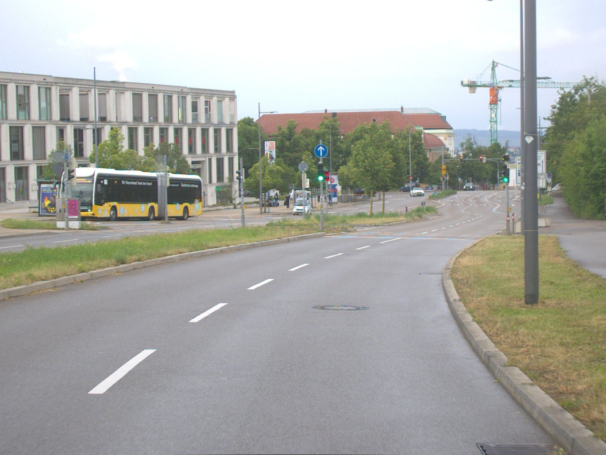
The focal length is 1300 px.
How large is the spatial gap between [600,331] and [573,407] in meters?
4.95

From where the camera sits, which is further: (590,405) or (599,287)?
(599,287)

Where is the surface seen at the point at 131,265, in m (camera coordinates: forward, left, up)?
(27.04, 3.59, -0.80)

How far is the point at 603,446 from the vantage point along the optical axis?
7.78 m

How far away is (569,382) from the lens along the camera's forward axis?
1055 cm

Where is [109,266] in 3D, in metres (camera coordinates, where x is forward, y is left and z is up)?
(26.15, 3.91, -0.78)

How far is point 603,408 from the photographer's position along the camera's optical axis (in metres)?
9.10

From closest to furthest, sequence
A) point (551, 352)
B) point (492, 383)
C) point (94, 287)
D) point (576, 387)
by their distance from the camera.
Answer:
1. point (576, 387)
2. point (492, 383)
3. point (551, 352)
4. point (94, 287)

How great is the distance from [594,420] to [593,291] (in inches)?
460

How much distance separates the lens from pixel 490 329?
15001mm

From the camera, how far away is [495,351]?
12788 millimetres

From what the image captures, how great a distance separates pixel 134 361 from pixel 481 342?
381cm

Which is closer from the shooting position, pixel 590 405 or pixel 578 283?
pixel 590 405

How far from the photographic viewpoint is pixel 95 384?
1095 cm

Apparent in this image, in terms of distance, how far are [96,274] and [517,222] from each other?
33.1 meters

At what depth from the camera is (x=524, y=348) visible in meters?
13.1

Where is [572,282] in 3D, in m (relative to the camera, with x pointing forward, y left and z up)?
(22.26, -4.60, -0.94)

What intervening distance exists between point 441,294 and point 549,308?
16.0 feet

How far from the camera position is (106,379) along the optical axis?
1123 cm

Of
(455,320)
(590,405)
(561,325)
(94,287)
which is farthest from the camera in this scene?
(94,287)

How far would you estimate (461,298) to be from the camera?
19.7 m

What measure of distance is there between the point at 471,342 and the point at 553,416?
5685 millimetres

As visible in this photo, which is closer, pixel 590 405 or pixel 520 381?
pixel 590 405
